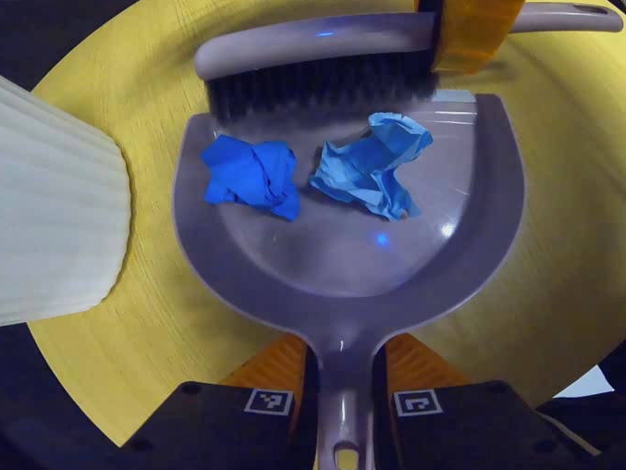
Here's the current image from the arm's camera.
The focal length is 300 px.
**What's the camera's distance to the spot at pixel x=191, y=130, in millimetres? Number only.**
146

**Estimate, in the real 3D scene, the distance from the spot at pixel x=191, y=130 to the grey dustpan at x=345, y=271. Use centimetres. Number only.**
12.3

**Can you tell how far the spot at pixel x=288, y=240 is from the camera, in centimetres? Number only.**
16.4

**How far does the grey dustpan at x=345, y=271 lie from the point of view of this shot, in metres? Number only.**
0.158

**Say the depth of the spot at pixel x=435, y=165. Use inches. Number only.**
5.9

